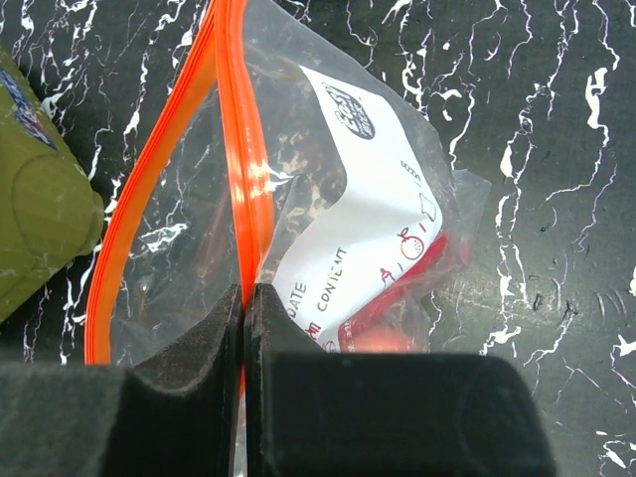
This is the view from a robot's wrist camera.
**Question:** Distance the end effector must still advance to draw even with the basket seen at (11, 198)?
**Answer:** 15.9 cm

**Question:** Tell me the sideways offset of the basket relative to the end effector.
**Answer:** 18.9 cm left

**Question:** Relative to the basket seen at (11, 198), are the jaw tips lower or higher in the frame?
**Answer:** lower

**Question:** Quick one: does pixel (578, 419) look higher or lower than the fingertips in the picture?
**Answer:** lower

